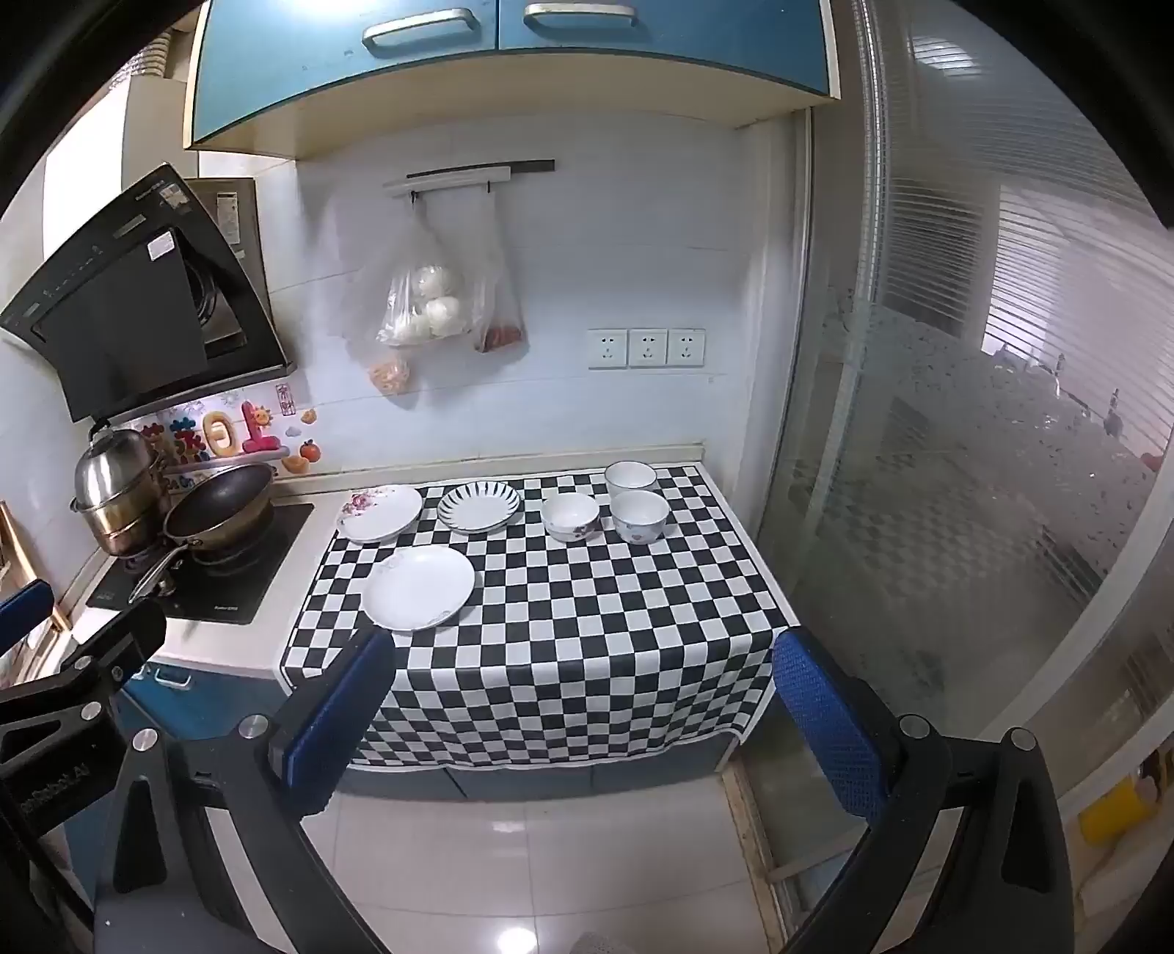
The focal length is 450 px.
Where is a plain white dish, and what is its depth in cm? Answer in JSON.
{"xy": [417, 588], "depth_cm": 73.2}
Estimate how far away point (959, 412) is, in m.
0.400
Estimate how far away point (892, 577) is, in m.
0.558
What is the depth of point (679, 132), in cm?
64.8
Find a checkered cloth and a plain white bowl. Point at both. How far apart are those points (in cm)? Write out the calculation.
Checkered cloth: at (601, 647), depth ≈ 62.9 cm
Plain white bowl: at (569, 514), depth ≈ 86.5 cm
Gap across the image ≈ 19.1 cm
Depth gap = 86.5 − 62.9 = 23.6 cm
Distance = √(gap across the image² + depth gap²) = √(19.1² + 23.6²) = 30.4 cm
